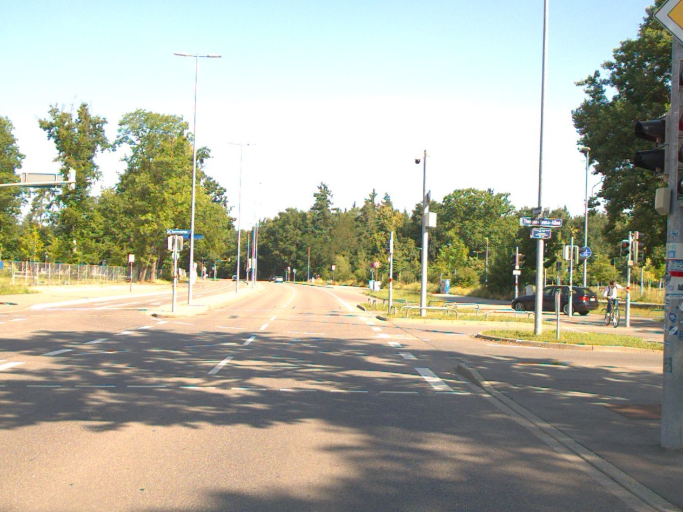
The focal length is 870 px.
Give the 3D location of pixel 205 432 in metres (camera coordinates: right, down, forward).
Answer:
(-1.33, 1.65, 8.53)

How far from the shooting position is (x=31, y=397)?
1082 cm

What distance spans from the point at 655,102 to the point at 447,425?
48.7 m

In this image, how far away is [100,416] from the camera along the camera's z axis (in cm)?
945

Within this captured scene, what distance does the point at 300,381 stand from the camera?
12.8m

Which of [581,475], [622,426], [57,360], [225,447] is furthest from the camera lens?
[57,360]

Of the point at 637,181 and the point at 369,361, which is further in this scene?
the point at 637,181

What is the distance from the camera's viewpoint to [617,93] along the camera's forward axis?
56.9 metres

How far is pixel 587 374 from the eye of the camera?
13.9 metres

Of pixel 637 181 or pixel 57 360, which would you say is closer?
pixel 57 360

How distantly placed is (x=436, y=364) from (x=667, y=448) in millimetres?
8005

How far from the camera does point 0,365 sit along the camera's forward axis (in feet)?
47.6

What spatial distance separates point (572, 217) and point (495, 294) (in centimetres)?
4439

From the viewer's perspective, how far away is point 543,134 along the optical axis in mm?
23599

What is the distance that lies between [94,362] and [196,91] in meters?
31.2

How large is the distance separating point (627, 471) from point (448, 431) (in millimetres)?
2210

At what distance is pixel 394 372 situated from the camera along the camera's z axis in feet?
46.7

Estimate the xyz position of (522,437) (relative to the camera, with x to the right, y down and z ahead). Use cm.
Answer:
(176, 168, 841)

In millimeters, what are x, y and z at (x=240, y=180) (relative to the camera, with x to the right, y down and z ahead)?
(-8592, -6160, 74596)

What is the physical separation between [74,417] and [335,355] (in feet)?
28.2

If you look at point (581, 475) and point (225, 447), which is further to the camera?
point (225, 447)

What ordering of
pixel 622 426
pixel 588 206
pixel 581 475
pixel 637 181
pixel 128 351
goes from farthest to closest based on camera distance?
pixel 588 206 → pixel 637 181 → pixel 128 351 → pixel 622 426 → pixel 581 475

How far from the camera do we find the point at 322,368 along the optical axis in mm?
14714
